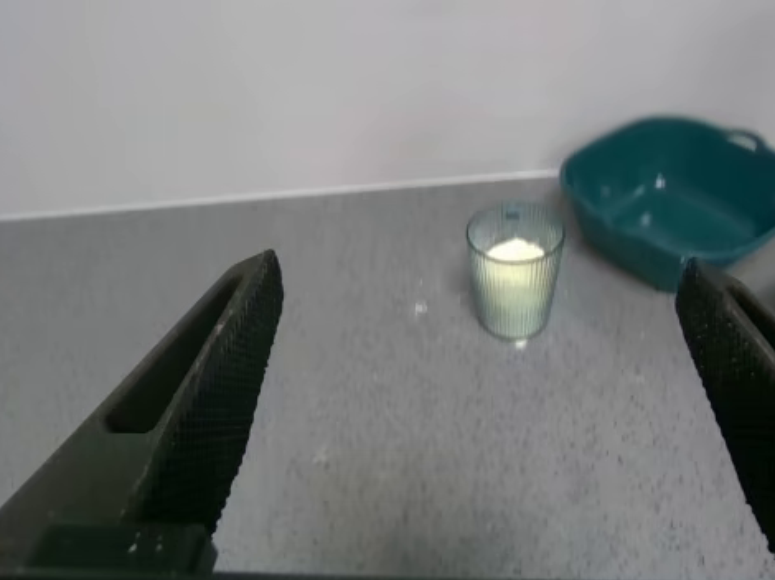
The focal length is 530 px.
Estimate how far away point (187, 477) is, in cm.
7.8
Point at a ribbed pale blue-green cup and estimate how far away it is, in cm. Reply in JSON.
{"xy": [513, 285], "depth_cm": 45.8}
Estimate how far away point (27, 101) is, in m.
0.63
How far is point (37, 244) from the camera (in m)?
0.70
